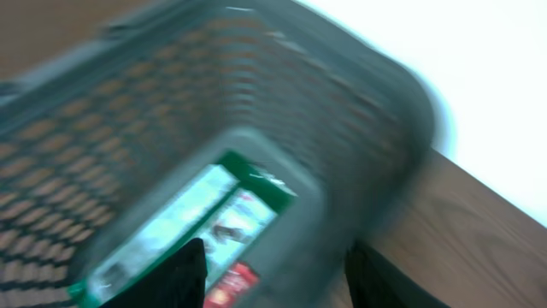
What's the camera depth reading for the spot at pixel (391, 151), in inches? Return JSON.
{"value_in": 11.1}
Would you say the spot at pixel (88, 139) or the spot at pixel (132, 254) is farther from the camera? Return JSON.
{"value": "spot at pixel (132, 254)"}
I want to know how far the spot at pixel (346, 160) is from the camera. Measure in inches. Return JSON.
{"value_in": 14.5}
Distance of the spot at pixel (500, 82) from the lens, in inches? Return JSON.
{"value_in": 15.3}
Depth check: is the spot at pixel (432, 126) in front of the spot at pixel (326, 64) from the camera's point of view? Return JSON.
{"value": true}
Measure how far the spot at pixel (132, 254) and the spot at pixel (391, 151) are from each other. Measure in inches. Return JSON.
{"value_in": 14.5}
